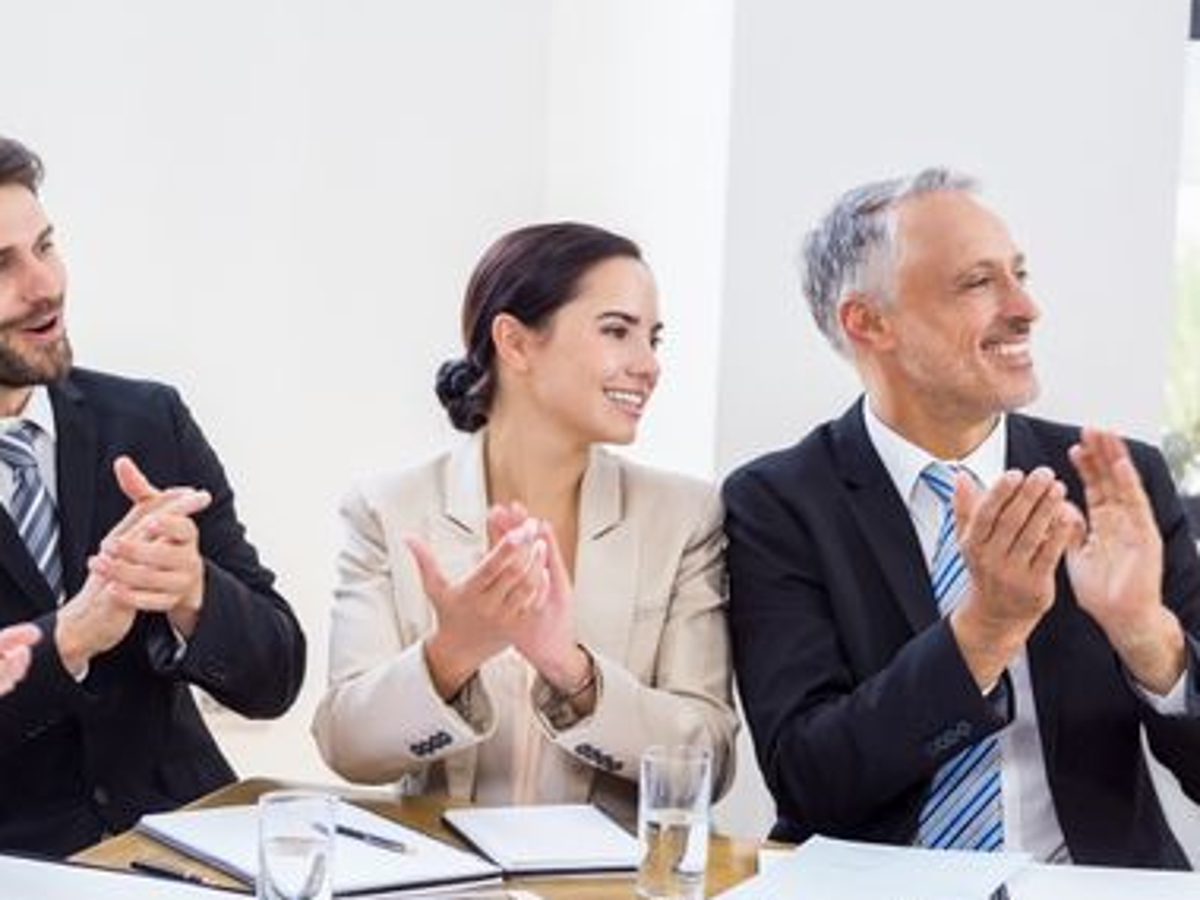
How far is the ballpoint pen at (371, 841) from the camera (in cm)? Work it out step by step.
Opposite edges: (335, 828), (407, 851)
True size across the line of sight ≈ 7.7 cm
Apparent size = √((407 - 335)² + (851 - 828)²) = 76 px
Focal length ≈ 2000 px
Depth = focal length × true size / apparent size = 2000 × 7.7 / 76 = 202.6 cm
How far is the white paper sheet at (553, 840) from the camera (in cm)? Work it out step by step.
Opposite edges: (461, 838), (637, 838)
True size across the line of sight ≈ 18.4 cm
Apparent size = 637 - 461 = 176 px
Depth = focal length × true size / apparent size = 2000 × 18.4 / 176 = 209.1 cm
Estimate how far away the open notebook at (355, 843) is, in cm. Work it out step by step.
Opposite edges: (137, 827), (497, 876)
True size across the line of sight ≈ 36.2 cm
Apparent size = √((497 - 137)² + (876 - 827)²) = 363 px
Depth = focal length × true size / apparent size = 2000 × 36.2 / 363 = 199.4 cm
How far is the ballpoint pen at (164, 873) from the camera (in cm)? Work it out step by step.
Opposite edges: (128, 864), (211, 883)
True size across the line of sight ≈ 8.2 cm
Apparent size = √((211 - 128)² + (883 - 864)²) = 85 px
Depth = focal length × true size / apparent size = 2000 × 8.2 / 85 = 192.9 cm
